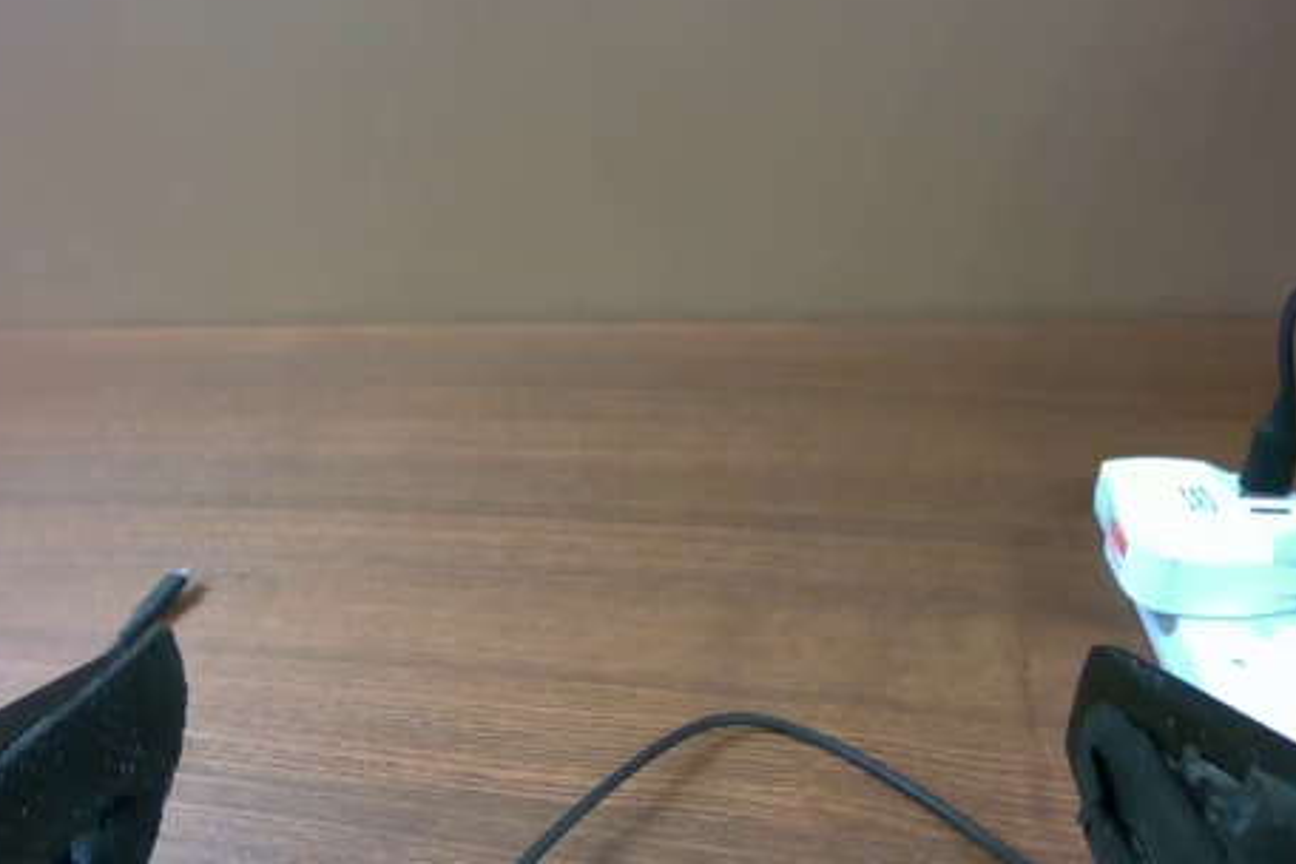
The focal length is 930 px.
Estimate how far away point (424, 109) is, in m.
0.611
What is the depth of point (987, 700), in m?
0.322
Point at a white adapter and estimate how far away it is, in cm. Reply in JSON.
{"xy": [1220, 552], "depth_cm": 30.3}
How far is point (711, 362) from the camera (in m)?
0.579
